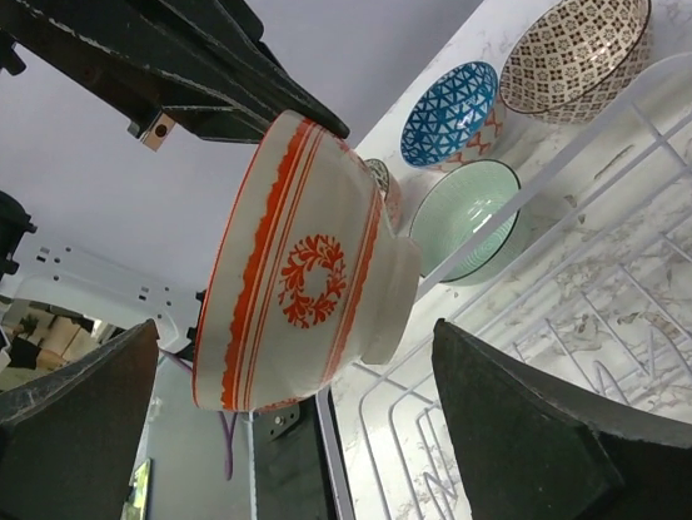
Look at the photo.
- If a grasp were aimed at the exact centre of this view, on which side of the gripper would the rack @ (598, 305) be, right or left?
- right
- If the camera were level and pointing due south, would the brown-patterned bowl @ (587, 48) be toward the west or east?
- west
